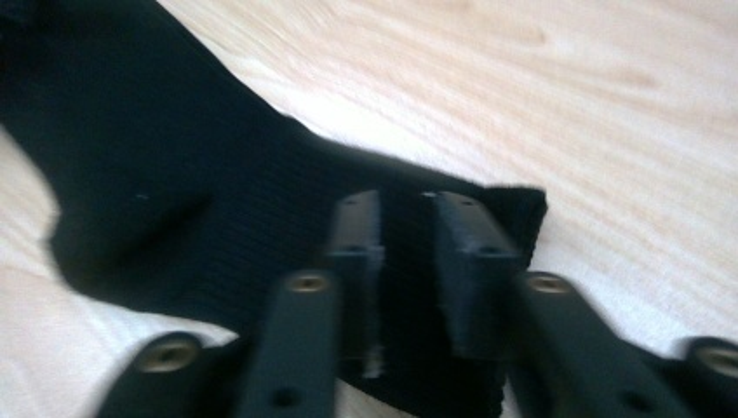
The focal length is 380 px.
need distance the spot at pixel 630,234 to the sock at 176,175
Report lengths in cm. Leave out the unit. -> 16.7
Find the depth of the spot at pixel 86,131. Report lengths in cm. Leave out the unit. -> 16.4
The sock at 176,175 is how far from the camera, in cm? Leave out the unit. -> 14.5
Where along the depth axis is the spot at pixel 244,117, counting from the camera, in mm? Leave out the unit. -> 162
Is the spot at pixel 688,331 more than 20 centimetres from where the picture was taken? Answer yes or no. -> no
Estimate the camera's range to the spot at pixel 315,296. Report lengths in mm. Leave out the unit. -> 67
